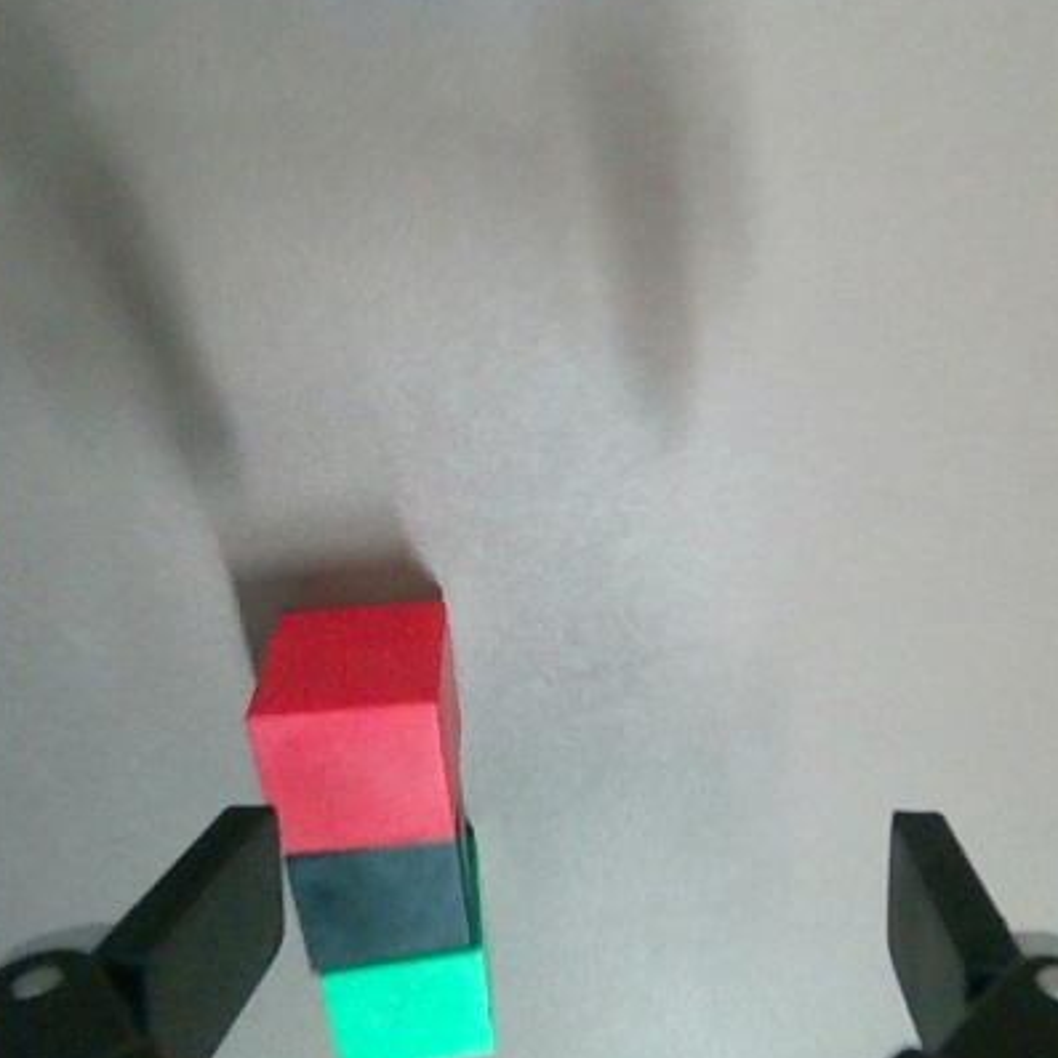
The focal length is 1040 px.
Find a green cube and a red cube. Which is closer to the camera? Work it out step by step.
Green cube: at (406, 1014), depth ≈ 20.2 cm
Red cube: at (353, 715), depth ≈ 17.6 cm
Compare the depths: 17.6 < 20.2
Answer: red cube
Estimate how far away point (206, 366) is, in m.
0.190
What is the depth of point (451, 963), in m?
0.199
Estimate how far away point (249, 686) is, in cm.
21.8
